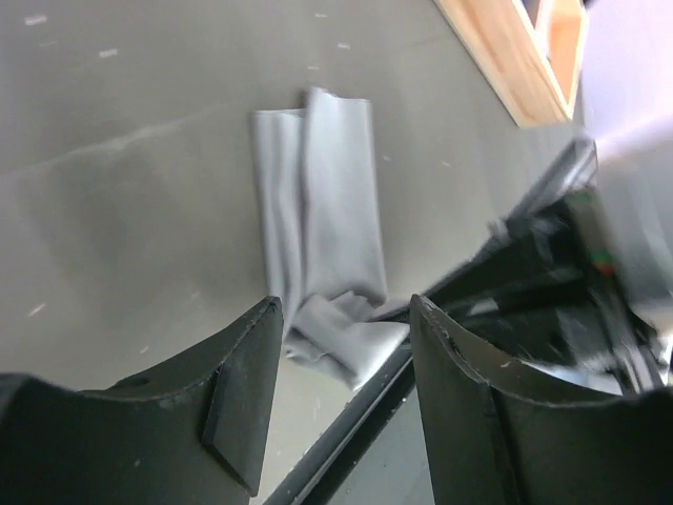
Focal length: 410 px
**The spot at (471,405) and the grey underwear at (321,210): distance? (Unit: m) Round it. Digits only.**
0.16

**The spot at (440,394) vs the grey underwear at (321,210), which is nearer the lens?**
spot at (440,394)

**Please identify which of the spot at (241,71) and the spot at (323,268) is nearest the camera.**
spot at (241,71)

**Okay, the spot at (471,405) versus the spot at (307,387): which one's closer to the camera?**
spot at (471,405)

**Which is at less depth: the spot at (93,149) or the spot at (266,362)?**
spot at (266,362)

**Not the pixel distance, the real one: how far is the spot at (93,149) from the spot at (241,71)? (Unit: m) Round it. Digits only.**
0.07

**Calculate the distance from the spot at (323,268) to the spot at (266,362). (Unit: m) Round it. Digits only.**
0.11

